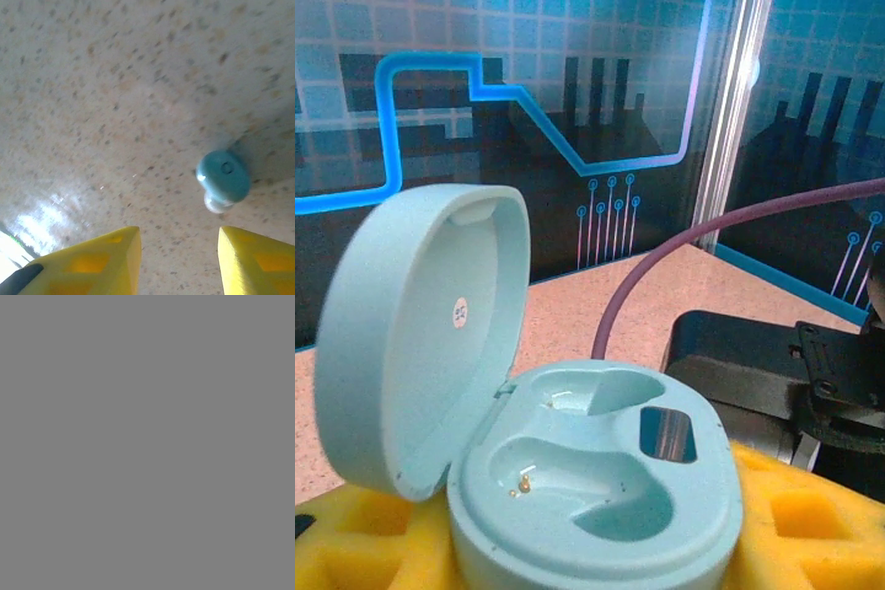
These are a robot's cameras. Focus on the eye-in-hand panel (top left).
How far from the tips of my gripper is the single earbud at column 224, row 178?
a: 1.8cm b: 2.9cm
b
